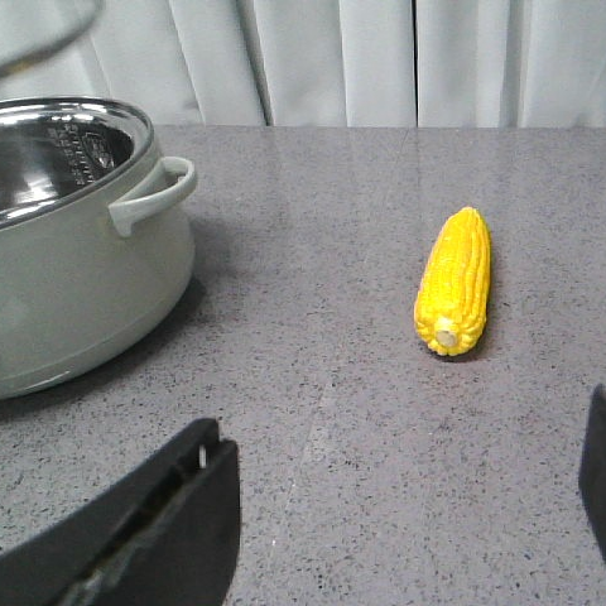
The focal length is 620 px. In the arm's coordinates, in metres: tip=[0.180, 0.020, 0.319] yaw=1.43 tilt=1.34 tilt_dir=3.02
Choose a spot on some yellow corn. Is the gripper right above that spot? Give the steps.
Yellow corn: at (452, 297)
Where the gripper would land: below the image
Error right in the image ≈ 0.022 m
Error up in the image ≈ 0.269 m
Image right, in the arm's axes = (cos(yaw), sin(yaw)) = (cos(1.43), sin(1.43)) = (0.140, 0.990)
Image up, in the arm's axes = (-sin(yaw), cos(yaw)) = (-0.990, 0.140)
Move = error right × image right + error up × image up = 0.022 × (0.140, 0.990) + 0.269 × (-0.990, 0.140) = (-0.263, 0.059) m
New position = tip + move = (0.180, 0.020) + (-0.263, 0.059) = (-0.083, 0.079) m
Length of the move = √((-0.263)² + 0.059²) = 0.270 m
Lined up (within 0.02 m)? 0.270 ≥ 0.02, so no
